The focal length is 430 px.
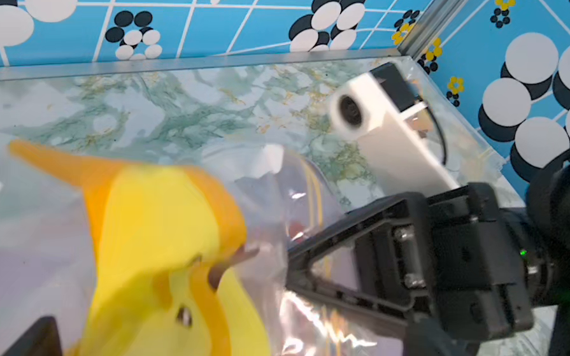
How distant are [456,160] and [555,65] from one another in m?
0.21

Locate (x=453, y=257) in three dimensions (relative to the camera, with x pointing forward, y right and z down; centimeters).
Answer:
(23.8, 8.1, 3.4)

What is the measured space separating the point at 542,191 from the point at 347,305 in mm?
143

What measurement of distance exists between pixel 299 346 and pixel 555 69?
0.70 m

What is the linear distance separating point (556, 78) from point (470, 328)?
65.2 cm

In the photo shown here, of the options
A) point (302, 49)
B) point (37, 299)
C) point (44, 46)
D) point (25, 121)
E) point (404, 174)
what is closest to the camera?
point (404, 174)

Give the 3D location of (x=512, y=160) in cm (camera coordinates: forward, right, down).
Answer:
(81.8, 38.8, -3.8)

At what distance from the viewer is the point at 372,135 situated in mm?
277

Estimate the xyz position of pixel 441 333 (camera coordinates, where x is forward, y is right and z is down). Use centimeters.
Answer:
(9.1, 2.8, 2.6)

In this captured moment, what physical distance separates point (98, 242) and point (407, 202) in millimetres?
174

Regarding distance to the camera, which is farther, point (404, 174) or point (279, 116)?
point (279, 116)

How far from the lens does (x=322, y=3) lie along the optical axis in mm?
673

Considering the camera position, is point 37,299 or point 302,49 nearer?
point 37,299

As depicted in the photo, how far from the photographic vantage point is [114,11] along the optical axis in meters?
0.48

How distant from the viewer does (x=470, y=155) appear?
29.90 inches

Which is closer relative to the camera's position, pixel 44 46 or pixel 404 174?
pixel 404 174

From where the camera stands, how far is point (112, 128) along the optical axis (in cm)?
47.1

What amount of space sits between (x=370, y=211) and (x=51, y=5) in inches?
16.25

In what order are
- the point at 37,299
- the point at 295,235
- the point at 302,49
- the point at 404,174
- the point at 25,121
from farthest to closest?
the point at 302,49
the point at 25,121
the point at 37,299
the point at 404,174
the point at 295,235

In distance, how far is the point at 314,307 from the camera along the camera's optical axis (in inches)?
9.01

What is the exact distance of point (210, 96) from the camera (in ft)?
1.86

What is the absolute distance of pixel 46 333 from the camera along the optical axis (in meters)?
0.10

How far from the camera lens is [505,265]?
0.23 metres
